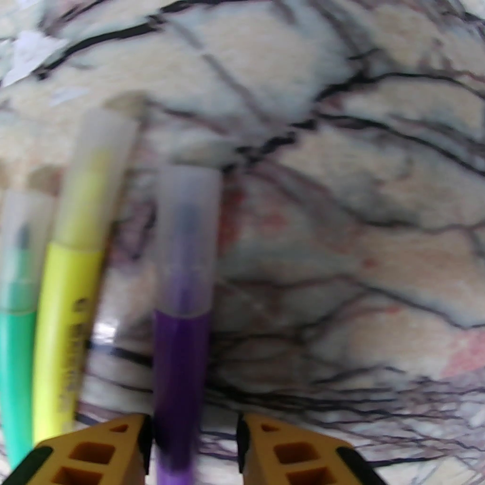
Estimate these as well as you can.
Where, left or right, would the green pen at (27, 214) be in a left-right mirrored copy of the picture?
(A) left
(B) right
(B)
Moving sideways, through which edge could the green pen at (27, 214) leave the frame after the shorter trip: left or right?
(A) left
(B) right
(A)
